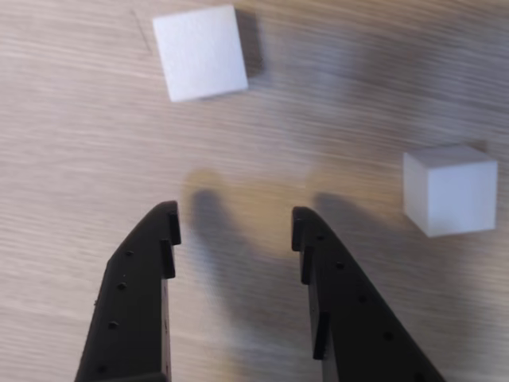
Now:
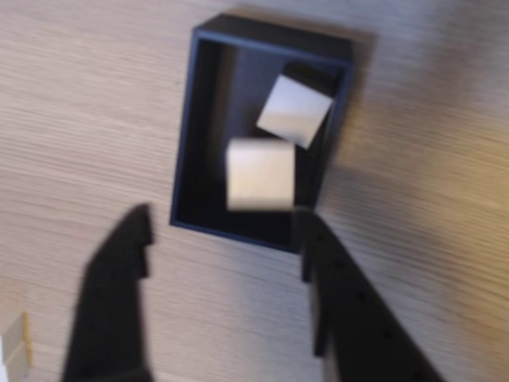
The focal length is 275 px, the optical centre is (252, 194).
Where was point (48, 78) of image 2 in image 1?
out of view
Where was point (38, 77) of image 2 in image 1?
out of view
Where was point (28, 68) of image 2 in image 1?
out of view
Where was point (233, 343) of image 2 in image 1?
out of view
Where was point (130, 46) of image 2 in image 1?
out of view
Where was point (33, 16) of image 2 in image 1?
out of view
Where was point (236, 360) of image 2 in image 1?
out of view
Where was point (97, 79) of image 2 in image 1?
out of view
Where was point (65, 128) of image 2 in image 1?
out of view
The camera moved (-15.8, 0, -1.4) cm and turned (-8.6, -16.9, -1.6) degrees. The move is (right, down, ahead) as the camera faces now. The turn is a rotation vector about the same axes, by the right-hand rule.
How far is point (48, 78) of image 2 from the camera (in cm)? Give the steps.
In image 1: out of view, so can't triangulate
Estimated depth ≈ 17.9 cm
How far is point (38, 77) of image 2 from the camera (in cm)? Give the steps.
In image 1: out of view, so can't triangulate
Estimated depth ≈ 18.0 cm
